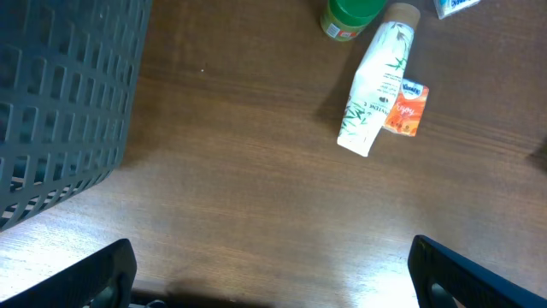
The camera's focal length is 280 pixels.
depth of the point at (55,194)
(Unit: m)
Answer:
0.258 m.
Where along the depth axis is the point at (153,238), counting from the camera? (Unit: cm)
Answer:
41.8 cm.
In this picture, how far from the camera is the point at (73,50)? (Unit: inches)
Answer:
9.4 in.
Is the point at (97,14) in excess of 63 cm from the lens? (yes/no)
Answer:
No.
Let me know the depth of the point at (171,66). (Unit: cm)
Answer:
41.0 cm.
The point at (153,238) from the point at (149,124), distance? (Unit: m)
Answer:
0.172 m.
